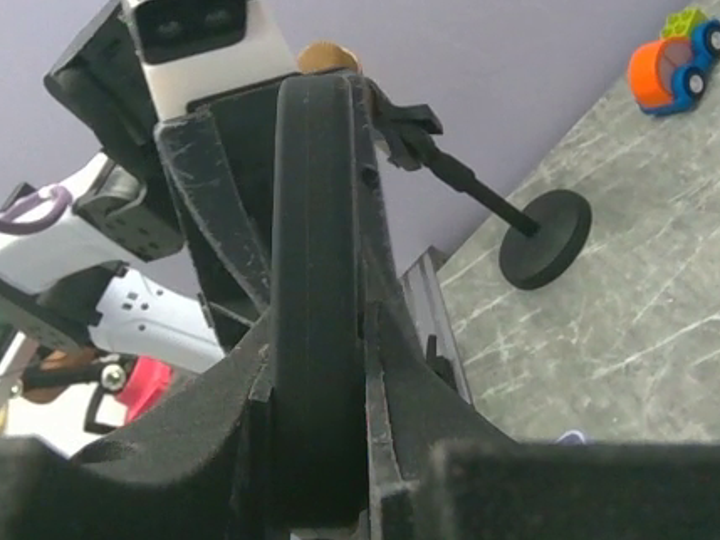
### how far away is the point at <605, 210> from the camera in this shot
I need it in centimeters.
67.3 cm

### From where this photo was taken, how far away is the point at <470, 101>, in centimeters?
81.3 cm

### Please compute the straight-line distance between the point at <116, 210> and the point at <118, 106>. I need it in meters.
0.091 m

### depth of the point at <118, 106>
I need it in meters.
0.339 m

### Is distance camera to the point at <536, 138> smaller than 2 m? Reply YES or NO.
YES

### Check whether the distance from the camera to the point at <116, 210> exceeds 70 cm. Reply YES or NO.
NO

